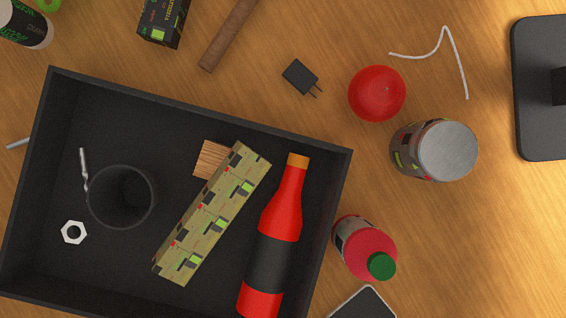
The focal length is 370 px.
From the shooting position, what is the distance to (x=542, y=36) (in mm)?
548

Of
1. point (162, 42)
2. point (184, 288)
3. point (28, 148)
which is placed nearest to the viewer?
point (28, 148)

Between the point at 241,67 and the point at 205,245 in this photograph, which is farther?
the point at 241,67

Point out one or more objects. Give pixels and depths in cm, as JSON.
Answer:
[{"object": "bottle", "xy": [364, 248], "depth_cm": 43.2}, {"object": "jar", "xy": [434, 150], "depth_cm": 44.9}, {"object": "cup", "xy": [122, 196], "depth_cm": 52.9}]

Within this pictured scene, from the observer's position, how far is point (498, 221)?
1.854 feet

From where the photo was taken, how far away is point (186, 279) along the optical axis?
46.7 centimetres

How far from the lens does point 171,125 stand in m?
0.537

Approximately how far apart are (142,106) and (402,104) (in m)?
0.370

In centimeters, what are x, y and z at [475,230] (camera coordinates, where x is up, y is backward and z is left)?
(-11.1, -56.4, -29.8)

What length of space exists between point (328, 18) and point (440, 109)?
0.218 metres

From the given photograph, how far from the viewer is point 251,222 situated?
54.6cm

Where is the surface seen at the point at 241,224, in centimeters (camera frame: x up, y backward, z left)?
(-9.9, -54.6, 6.2)

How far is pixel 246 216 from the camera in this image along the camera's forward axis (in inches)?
21.49

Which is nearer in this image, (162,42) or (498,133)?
(162,42)

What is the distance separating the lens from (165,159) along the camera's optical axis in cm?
53.8

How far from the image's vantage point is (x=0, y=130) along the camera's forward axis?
1.739 feet

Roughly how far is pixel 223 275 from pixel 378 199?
26.1 cm

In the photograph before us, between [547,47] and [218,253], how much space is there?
58.2 cm
